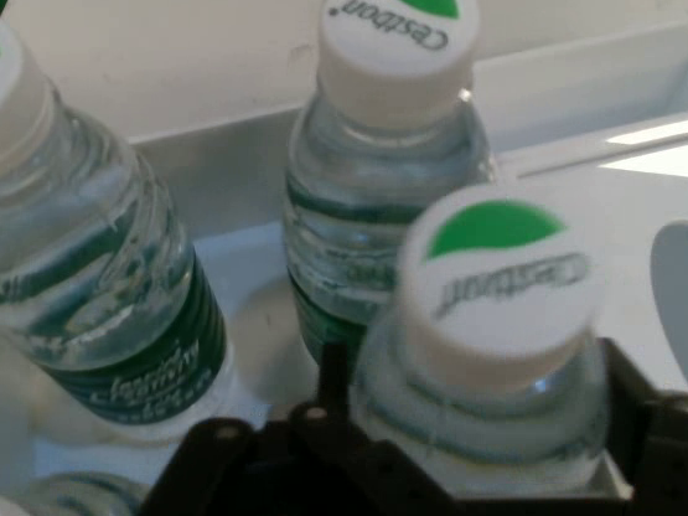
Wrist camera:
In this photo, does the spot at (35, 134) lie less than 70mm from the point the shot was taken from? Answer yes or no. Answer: No.
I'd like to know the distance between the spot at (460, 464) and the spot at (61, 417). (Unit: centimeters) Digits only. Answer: 20.8
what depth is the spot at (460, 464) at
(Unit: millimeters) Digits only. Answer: 148
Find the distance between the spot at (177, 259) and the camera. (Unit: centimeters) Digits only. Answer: 21.2
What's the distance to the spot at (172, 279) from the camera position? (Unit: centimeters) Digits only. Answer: 21.1
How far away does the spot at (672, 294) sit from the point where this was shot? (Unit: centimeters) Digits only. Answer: 23.9
